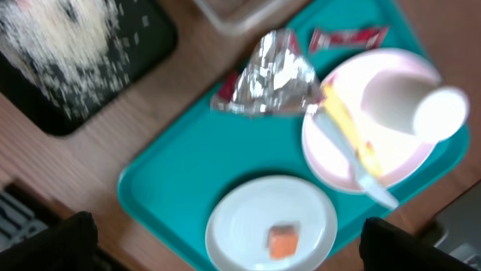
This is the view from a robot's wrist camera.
Q: Relative to the camera, where is the orange food square? Axes are x right, y forward, z up; units are cm.
A: 7.5, 38.7, -14.8
Q: If the camera's axes are x right, y forward, z up, what are the coordinates of the foil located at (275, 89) relative to the camera, in cm?
A: 5.2, 31.4, 4.4
